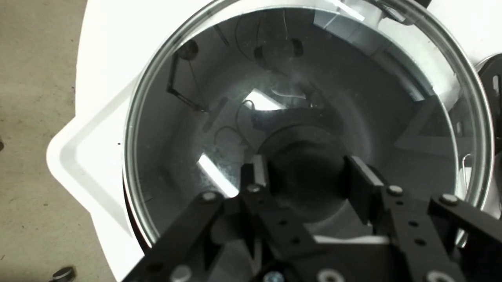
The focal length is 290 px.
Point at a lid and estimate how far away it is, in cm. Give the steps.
Location: (302, 81)
Endpoints: (127, 124), (488, 111)
Size in pixels = sqrt((488 - 127)^2 + (124 - 111)^2) = 361 px
Physical size: about 24.0 cm
Depth = focal length * physical size / size in pixels = 290 * 24.0 / 361 = 19.3 cm
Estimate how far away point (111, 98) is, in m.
0.30
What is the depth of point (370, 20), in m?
0.19
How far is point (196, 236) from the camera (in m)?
0.10
